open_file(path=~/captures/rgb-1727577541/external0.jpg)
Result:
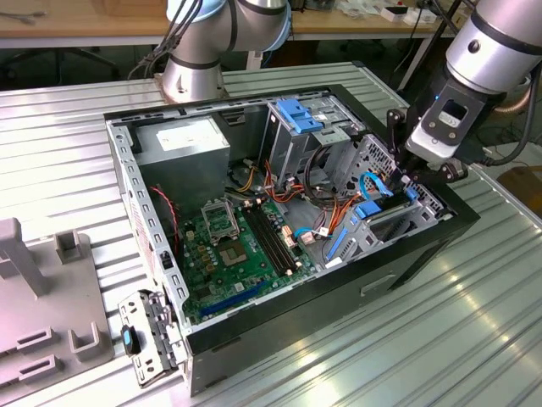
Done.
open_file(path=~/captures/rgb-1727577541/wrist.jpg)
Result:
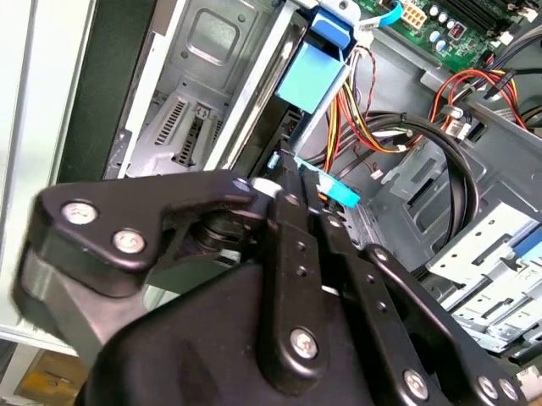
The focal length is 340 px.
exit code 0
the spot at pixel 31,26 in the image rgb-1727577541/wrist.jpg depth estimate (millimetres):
271
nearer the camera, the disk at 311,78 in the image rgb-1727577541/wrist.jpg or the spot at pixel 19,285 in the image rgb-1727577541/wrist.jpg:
spot at pixel 19,285 in the image rgb-1727577541/wrist.jpg
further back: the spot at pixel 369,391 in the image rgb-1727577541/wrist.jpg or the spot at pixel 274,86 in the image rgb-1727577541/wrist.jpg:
spot at pixel 274,86 in the image rgb-1727577541/wrist.jpg
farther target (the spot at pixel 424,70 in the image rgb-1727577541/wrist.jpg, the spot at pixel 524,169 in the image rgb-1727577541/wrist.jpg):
spot at pixel 424,70 in the image rgb-1727577541/wrist.jpg
